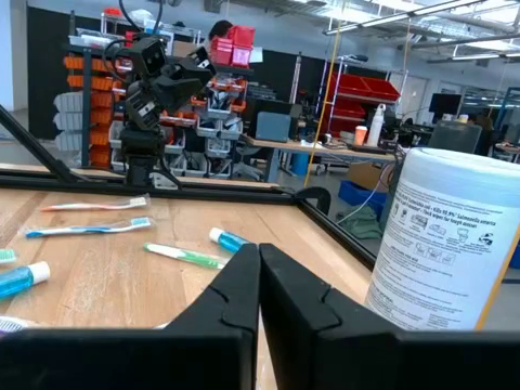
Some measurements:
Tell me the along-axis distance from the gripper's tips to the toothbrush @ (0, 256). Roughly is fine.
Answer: 28 cm
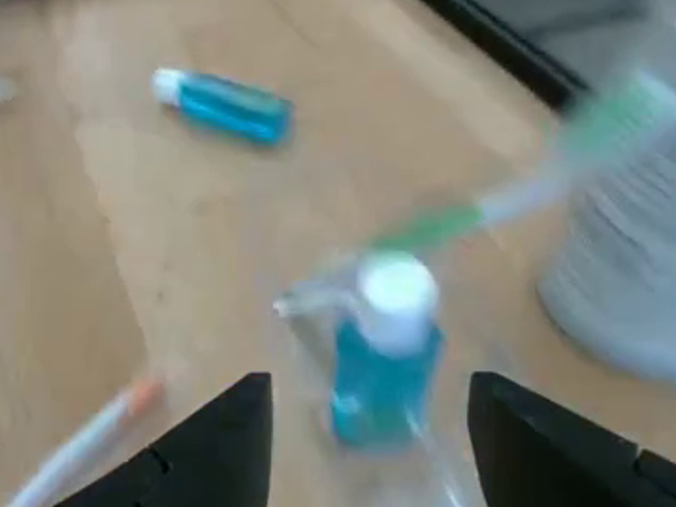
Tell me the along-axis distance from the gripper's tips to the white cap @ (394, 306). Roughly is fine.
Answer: 7 cm
